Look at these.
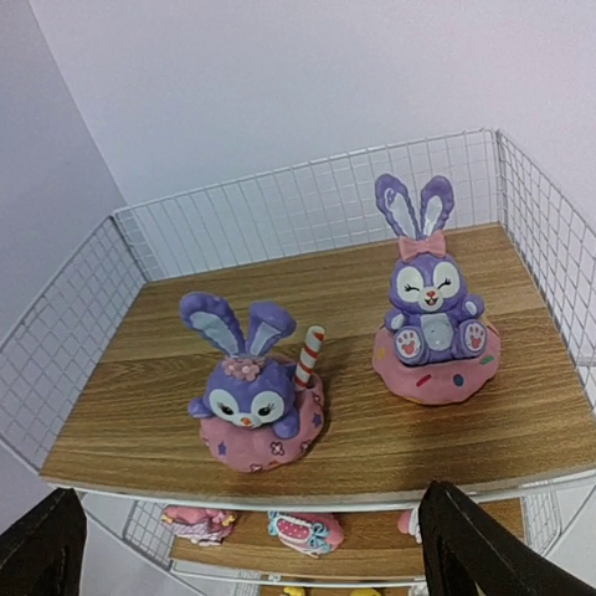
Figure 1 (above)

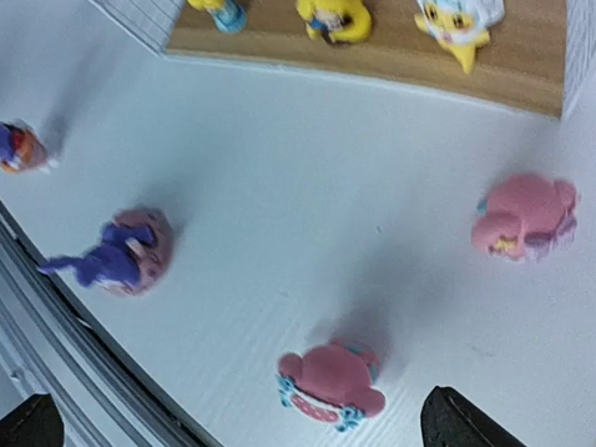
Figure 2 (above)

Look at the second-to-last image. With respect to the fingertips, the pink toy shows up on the left side of the frame.
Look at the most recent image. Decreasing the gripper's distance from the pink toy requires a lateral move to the right.
